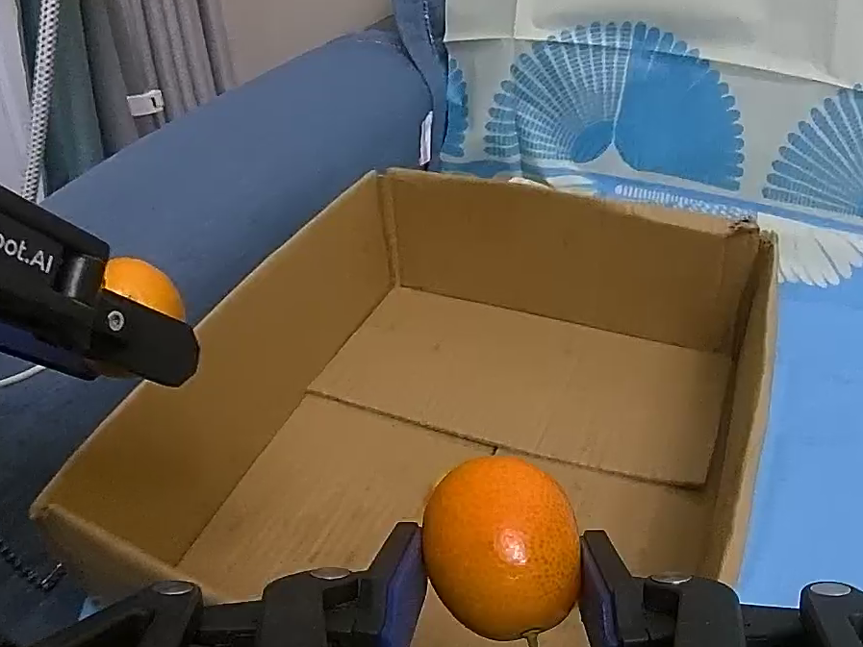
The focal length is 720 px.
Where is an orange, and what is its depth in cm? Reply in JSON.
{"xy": [501, 533], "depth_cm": 12.4}
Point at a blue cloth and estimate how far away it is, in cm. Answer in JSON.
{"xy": [213, 190], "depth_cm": 46.6}
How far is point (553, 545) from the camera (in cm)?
12.6
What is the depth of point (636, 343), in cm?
49.3
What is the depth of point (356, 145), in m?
0.591
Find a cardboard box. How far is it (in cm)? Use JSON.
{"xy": [438, 320], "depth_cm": 51.7}
